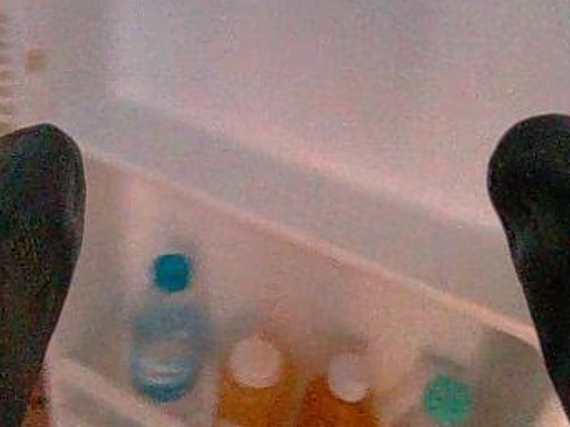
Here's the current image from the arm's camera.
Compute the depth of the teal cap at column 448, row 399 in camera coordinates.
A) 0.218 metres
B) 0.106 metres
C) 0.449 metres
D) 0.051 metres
C

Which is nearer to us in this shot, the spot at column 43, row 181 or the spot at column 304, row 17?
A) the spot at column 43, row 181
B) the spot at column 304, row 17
A

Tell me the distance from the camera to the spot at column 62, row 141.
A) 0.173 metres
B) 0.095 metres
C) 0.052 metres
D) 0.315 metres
B

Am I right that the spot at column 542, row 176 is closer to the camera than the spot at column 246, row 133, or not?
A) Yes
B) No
A

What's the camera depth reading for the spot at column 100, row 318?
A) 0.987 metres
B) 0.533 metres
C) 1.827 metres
B

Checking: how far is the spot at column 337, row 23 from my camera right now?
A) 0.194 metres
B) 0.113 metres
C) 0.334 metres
C

